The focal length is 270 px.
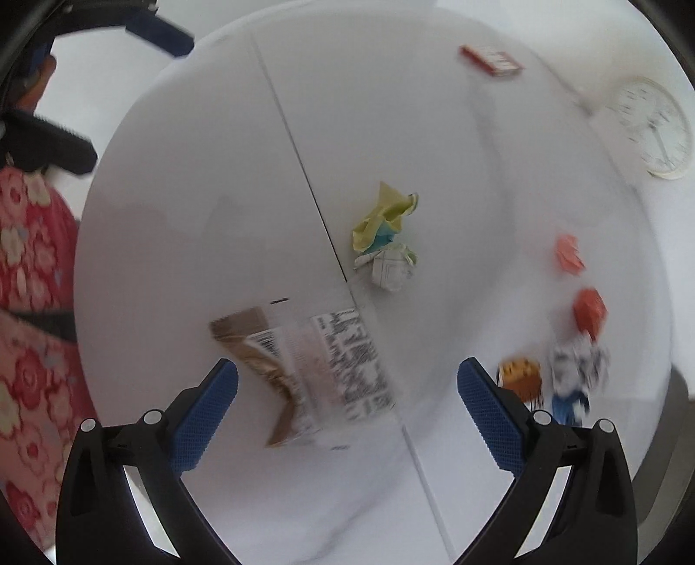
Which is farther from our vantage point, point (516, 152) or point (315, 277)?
point (516, 152)

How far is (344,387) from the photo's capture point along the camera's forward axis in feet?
0.501

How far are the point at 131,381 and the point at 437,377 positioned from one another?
0.210 m

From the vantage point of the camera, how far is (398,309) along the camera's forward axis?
16.7 centimetres

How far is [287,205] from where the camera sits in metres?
0.172

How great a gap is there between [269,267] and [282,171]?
7.3 cm

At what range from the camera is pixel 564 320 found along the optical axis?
18.5 centimetres

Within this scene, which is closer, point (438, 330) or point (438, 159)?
point (438, 330)

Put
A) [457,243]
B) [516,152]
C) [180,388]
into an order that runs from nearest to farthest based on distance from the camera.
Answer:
[180,388] < [457,243] < [516,152]

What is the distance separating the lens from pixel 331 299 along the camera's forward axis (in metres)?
0.163

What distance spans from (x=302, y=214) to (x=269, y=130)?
8.6 cm

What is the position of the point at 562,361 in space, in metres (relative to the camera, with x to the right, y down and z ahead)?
(0.183, 0.064, 0.166)

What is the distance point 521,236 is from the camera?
19.5 cm

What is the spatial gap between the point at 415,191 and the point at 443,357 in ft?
0.394

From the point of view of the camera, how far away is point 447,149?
0.203 meters

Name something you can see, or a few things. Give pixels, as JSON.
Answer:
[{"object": "clear wrapper", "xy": [312, 364]}]

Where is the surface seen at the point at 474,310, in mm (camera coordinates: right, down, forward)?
(90, 17, 174)

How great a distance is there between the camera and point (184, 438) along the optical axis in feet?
0.197
